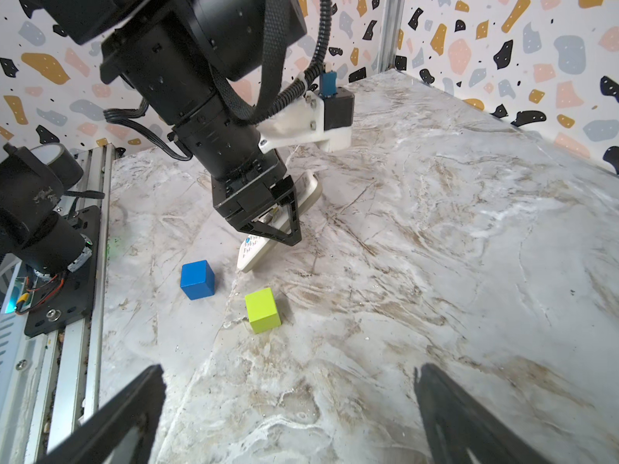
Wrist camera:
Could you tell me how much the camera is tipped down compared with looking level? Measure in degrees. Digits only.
49
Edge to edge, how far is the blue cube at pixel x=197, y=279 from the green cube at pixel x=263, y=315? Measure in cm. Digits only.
5.3
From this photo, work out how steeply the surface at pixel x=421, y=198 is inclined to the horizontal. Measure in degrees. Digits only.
0
